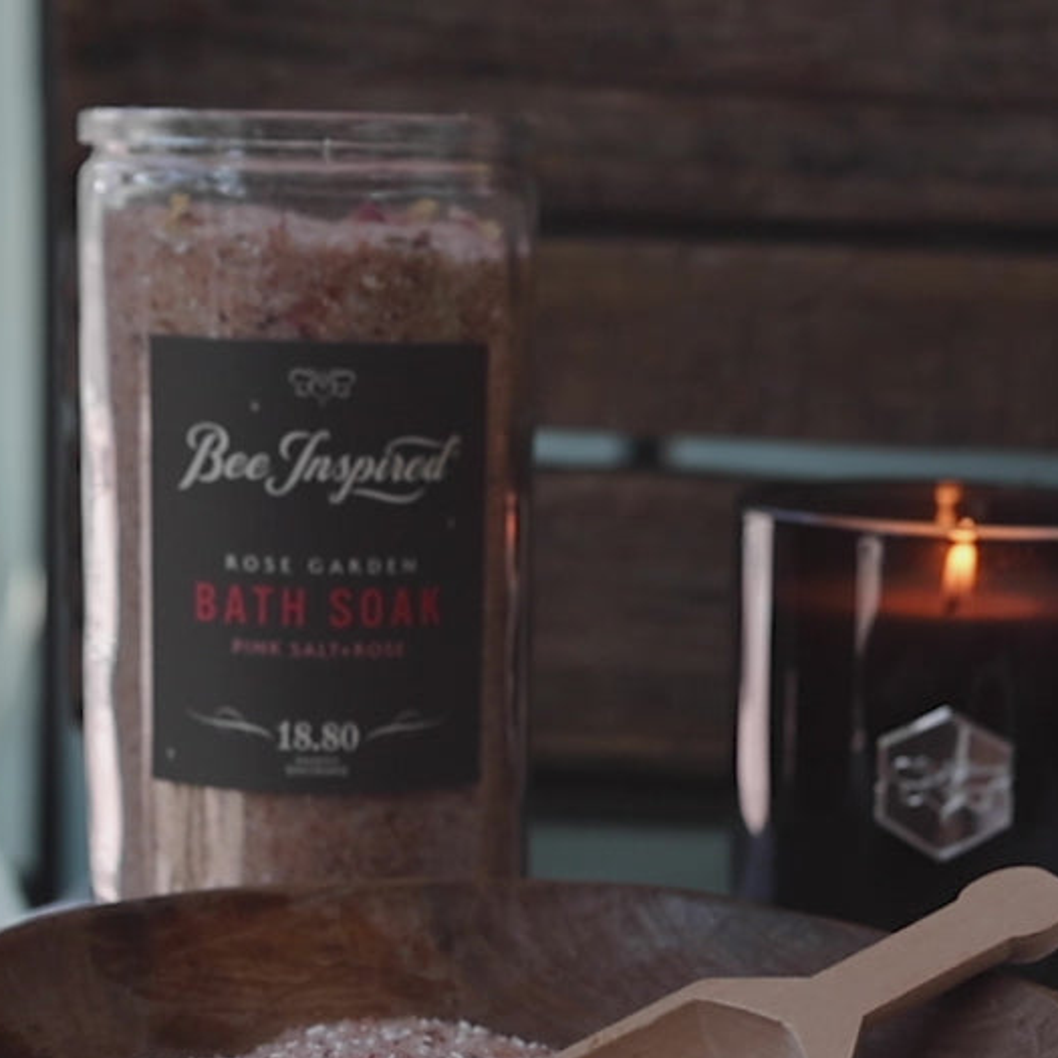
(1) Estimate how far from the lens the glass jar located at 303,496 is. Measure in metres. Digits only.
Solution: 0.607
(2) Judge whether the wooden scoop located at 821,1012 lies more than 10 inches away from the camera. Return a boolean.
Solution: True
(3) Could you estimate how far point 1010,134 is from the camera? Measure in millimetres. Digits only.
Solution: 736
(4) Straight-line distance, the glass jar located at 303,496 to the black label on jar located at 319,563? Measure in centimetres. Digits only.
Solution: 1.3
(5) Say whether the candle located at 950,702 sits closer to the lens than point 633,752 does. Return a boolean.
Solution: True
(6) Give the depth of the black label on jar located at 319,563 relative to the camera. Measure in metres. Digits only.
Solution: 0.610
